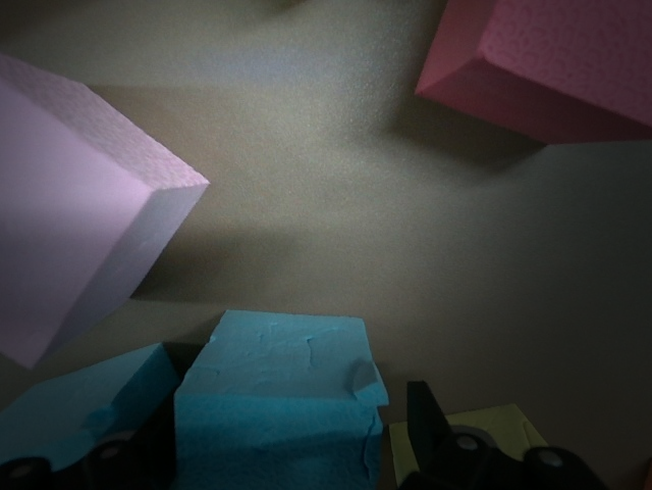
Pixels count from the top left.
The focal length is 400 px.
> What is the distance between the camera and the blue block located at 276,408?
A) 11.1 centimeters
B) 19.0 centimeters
A)
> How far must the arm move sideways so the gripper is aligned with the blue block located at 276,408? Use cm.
Left by 0.4 centimeters
